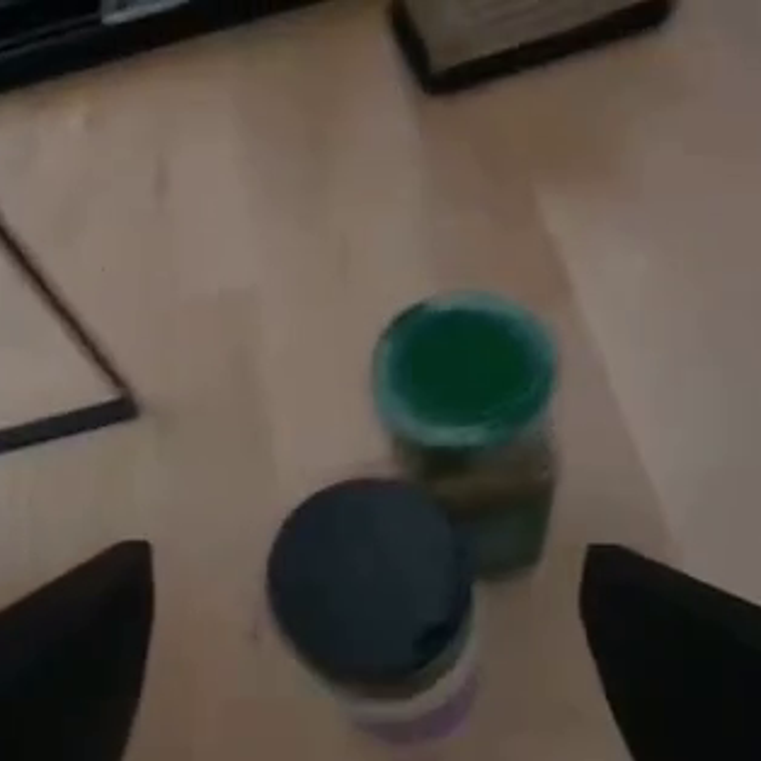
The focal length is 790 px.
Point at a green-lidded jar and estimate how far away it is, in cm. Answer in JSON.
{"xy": [466, 362], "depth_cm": 19.1}
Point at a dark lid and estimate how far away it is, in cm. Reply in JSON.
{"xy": [369, 568], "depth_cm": 16.9}
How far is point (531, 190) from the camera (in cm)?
35.1
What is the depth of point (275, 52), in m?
0.436
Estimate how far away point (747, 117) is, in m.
0.345
